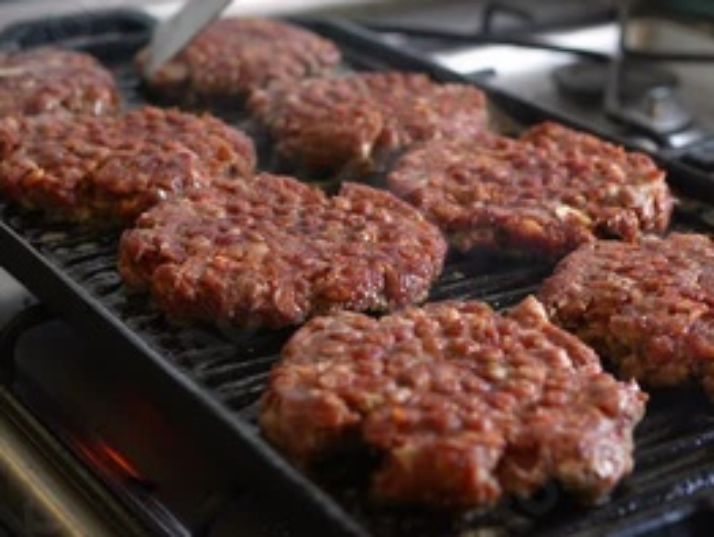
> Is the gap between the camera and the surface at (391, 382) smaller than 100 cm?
yep
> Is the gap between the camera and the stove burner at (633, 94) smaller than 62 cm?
nope
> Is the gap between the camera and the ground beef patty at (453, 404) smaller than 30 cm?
nope
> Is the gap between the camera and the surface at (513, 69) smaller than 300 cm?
yep
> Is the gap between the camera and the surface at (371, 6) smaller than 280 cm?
yep
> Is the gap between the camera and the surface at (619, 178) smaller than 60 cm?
nope
